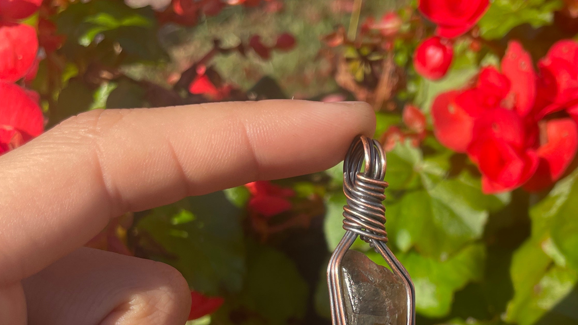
Which is nearest the camera out of the point at <433, 263> and the point at <332, 118>? Answer in a sentence. Answer: Between the point at <433, 263> and the point at <332, 118>, the one that comes first in depth is the point at <332, 118>.
Give me the depth of the wire wrapped pendant. Tell me briefly. Answer: The wire wrapped pendant sits 18.9cm from the camera.
is the camera less than 40cm away from the coiled wire bail Answer: Yes
between the point at <440, 270> and the point at <31, 249> which is further from camera
Answer in a sentence. Answer: Between the point at <31, 249> and the point at <440, 270>, the one that lies farther from the camera is the point at <440, 270>.
How far from the wire wrapped pendant @ <371, 320> is the point at <433, 263>? Answer in a sentence. Answer: In the real scene, the point at <433, 263> and the wire wrapped pendant @ <371, 320> are separated by 8.3cm, point to point.
In three-dimensional space, how far apart are the point at <332, 118> and the coiled wire bail @ <365, 190>? Answer in a sentence. Answer: The distance of the point at <332, 118> from the coiled wire bail @ <365, 190> is about 2.8cm.
